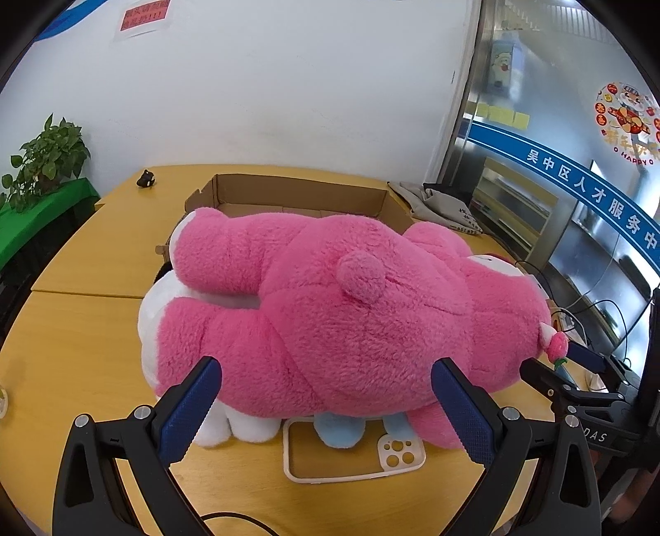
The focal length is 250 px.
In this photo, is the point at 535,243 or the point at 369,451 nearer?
the point at 369,451

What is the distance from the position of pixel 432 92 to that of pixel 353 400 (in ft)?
3.964

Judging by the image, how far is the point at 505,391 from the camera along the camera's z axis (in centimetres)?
30.0

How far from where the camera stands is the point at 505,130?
0.692 metres

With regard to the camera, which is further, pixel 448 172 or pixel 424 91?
pixel 448 172

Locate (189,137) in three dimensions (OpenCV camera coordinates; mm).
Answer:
(-542, -582, 775)

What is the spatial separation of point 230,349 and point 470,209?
1.173 metres

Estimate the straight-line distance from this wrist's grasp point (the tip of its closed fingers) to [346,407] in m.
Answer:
0.040

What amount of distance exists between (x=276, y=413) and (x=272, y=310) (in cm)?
6.6

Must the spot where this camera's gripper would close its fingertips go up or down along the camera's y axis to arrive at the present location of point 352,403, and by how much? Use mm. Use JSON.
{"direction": "down", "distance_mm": 33}

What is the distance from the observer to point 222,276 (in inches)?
6.60

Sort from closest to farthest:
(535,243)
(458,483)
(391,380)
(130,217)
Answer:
(391,380) → (458,483) → (130,217) → (535,243)

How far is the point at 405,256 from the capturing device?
0.148m

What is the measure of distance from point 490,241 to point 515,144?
1.375 feet

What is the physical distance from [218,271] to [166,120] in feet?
3.276

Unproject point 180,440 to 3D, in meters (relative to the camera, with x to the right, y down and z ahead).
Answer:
(-0.050, 0.054, 0.064)

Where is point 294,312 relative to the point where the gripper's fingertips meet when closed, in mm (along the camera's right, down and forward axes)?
(-16, -20, 2)

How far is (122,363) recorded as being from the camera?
228mm

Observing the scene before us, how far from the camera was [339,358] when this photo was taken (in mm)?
121

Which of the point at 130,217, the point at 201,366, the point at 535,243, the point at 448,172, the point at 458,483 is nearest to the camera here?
the point at 201,366

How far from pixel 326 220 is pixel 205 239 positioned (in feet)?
0.286

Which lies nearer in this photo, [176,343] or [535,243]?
[176,343]

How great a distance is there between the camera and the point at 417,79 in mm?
756

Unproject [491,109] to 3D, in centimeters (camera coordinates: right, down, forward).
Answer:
(72.8, -76.4, 72.6)

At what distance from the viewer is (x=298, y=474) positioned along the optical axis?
7.50 inches

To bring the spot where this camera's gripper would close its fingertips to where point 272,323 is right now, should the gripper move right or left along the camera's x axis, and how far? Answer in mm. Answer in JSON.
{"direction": "left", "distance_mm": 30}

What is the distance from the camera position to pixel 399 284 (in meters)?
0.138
